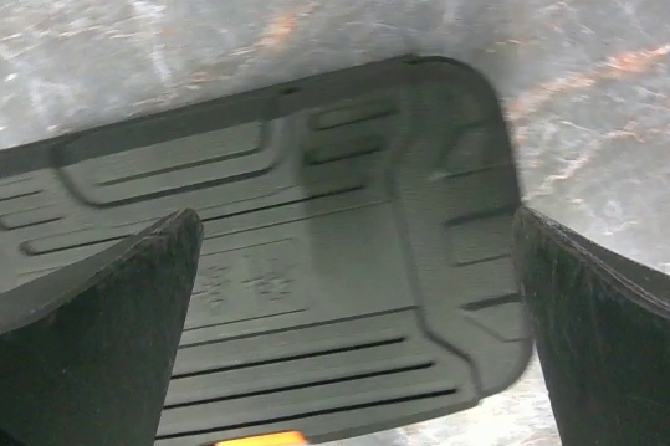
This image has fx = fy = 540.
the black case @ (341, 169) lateral position vs fingertips: left: 0.5 centimeters
